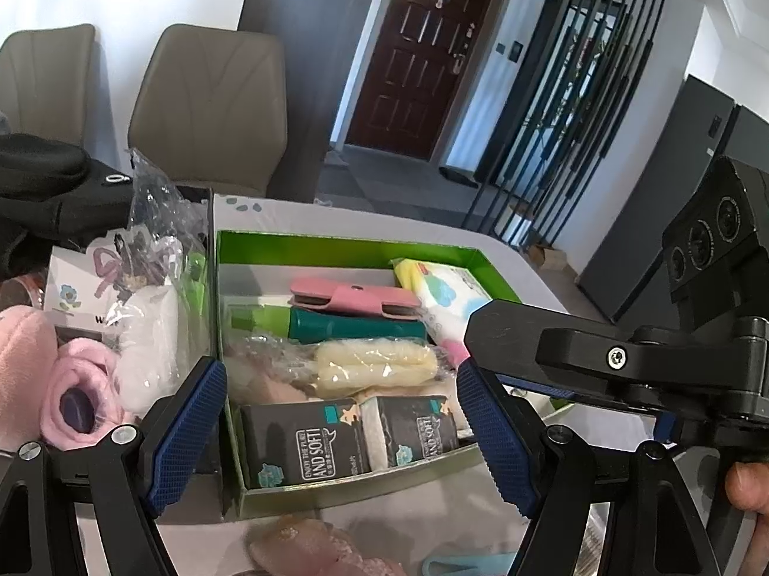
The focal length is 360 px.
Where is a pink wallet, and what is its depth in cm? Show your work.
Pixel: (312, 293)
Edges: (291, 291), (420, 306)
Apparent span = sqrt((420 - 291)**2 + (306 - 291)**2) = 130 px
Actual span ~ 9.7 cm
Depth = focal length * actual span / apparent span = 360 * 9.7 / 130 = 26.9 cm
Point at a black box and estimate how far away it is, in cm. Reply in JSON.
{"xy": [312, 442], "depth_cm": 16.3}
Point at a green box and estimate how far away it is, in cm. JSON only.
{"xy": [236, 247], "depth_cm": 28.7}
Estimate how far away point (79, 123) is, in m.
0.731
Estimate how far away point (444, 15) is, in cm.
214.4
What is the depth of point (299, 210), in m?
0.462
